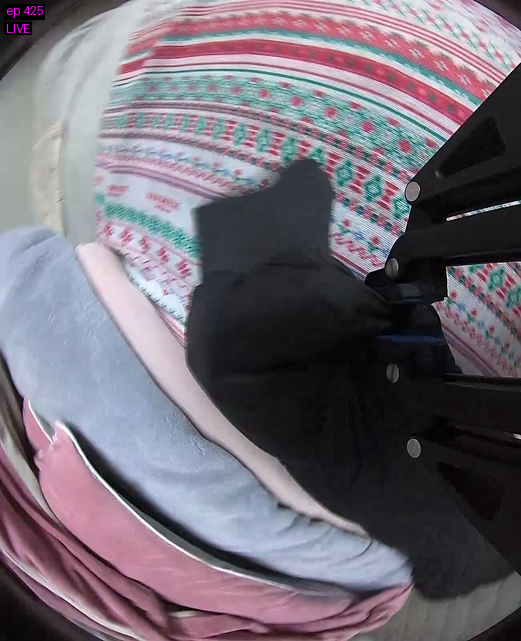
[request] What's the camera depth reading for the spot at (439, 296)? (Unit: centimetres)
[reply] 7
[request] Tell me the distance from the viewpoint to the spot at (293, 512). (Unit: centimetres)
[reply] 25
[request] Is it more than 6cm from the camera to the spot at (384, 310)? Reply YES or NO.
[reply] YES
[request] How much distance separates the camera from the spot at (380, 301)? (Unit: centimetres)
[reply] 9
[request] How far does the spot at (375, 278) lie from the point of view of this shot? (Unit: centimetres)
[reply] 10
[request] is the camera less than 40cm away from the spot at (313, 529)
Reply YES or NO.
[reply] YES
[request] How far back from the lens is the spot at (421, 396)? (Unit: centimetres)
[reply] 7
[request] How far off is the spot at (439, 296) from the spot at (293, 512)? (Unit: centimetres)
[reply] 32
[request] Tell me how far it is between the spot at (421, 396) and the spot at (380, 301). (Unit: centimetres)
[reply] 4
